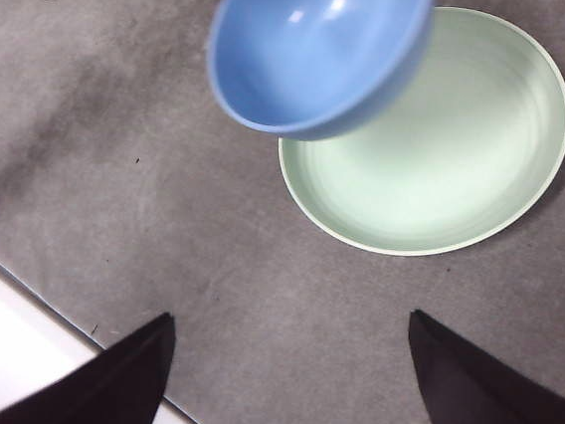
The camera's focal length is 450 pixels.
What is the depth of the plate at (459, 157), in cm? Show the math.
Actual size ≈ 18.9 cm
Opposite edges: (332, 234), (547, 53)
Size in pixels = √((547 - 332)² + (234 - 53)²) = 281 px
Distance = focal length × actual size / size in pixels = 450 × 18.9 / 281 = 30.3 cm
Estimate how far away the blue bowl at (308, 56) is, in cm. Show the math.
Actual size ≈ 12.7 cm
Opposite edges: (208, 60), (419, 60)
Size in pixels = 419 - 208 = 211 px
Distance = focal length × actual size / size in pixels = 450 × 12.7 / 211 = 27.1 cm
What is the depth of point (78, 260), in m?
0.409
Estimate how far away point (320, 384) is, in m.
0.303
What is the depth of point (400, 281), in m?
0.310
